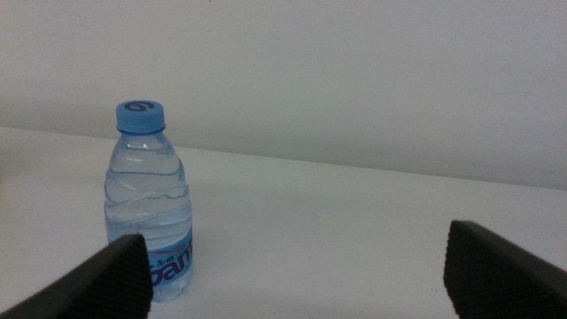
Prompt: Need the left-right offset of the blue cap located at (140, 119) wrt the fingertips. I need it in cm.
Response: 10.2 centimetres to the left, more or less.

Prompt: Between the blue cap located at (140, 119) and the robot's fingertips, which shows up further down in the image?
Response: In the image, the robot's fingertips appear further down.

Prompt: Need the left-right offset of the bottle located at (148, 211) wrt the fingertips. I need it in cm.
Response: 10.4 centimetres to the left, more or less.

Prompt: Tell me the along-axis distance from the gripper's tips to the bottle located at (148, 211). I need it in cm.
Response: Around 16.0 centimetres to go.

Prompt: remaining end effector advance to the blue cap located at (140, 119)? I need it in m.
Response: Close to 0.160 metres.

